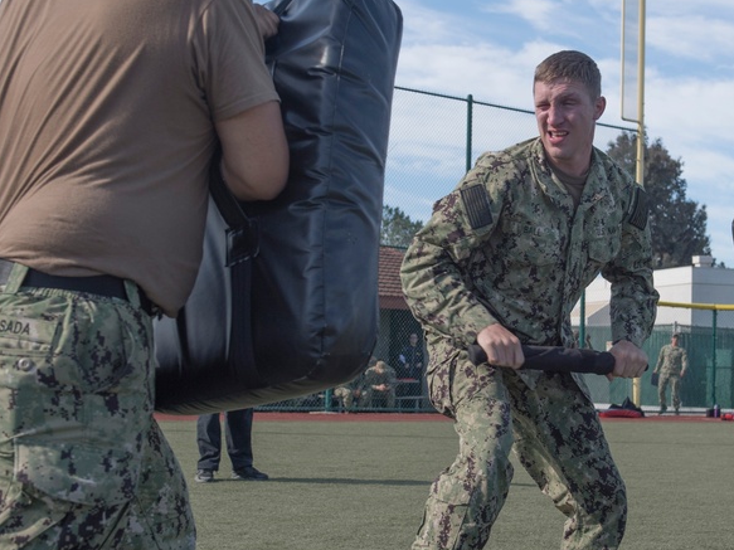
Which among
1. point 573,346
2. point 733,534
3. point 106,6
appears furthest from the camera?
point 733,534

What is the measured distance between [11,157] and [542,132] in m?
2.07

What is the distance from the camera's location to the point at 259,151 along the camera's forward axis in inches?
81.4

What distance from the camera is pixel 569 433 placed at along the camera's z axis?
360 cm

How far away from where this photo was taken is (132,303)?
78.8 inches

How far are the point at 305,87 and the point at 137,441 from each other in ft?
2.33

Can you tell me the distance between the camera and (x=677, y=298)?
1843 inches

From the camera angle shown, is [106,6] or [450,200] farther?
[450,200]

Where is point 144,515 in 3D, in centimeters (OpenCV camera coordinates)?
(-43, 46, 225)

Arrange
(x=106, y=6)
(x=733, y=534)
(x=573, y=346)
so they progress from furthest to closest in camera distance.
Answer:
(x=733, y=534)
(x=573, y=346)
(x=106, y=6)

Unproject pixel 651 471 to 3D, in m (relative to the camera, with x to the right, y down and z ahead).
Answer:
(2.64, 1.82, 10.54)

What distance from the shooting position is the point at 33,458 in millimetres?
1894

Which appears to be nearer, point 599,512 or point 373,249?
point 373,249

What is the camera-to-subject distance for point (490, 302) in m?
3.70

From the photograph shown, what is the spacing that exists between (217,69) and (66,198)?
338mm

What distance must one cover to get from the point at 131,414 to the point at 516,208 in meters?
1.93

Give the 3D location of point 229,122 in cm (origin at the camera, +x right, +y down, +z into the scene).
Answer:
(-24, -27, 206)

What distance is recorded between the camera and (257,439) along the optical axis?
510 inches

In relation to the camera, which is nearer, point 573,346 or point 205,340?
point 205,340

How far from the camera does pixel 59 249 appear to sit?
195 cm

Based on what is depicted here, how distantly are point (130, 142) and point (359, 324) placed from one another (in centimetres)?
51

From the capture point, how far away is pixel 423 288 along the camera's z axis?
360cm

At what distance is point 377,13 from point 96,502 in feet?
3.45
